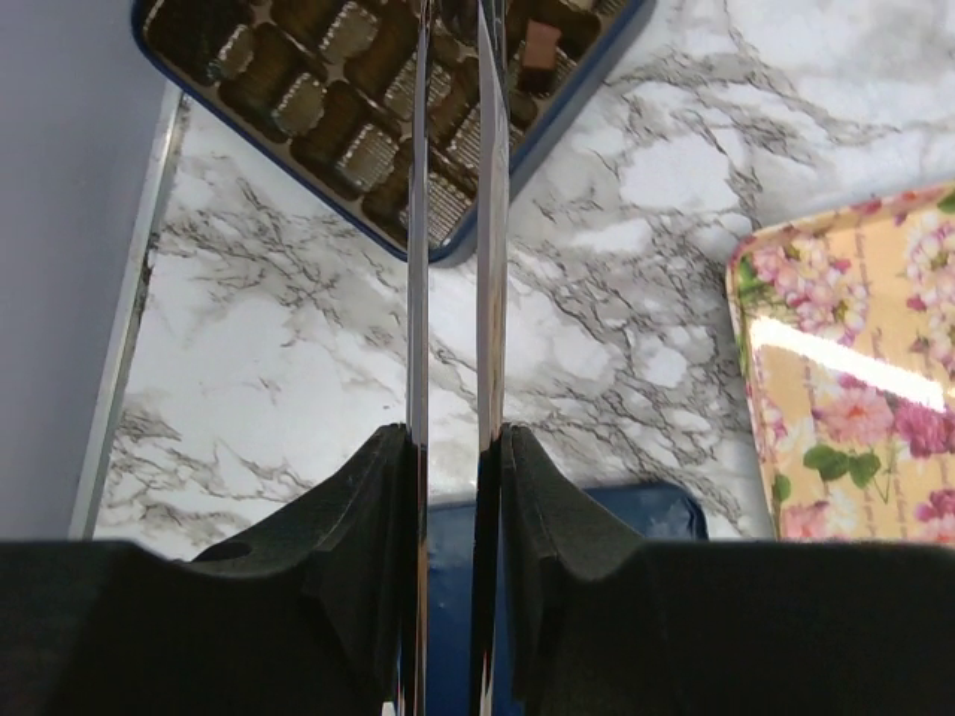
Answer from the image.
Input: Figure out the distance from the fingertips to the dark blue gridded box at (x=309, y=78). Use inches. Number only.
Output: 9.6
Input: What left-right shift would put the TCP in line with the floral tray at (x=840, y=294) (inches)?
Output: right by 7.4
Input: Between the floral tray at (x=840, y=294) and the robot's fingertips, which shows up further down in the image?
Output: the robot's fingertips
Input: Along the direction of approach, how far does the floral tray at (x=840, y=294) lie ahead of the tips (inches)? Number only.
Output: 5.3
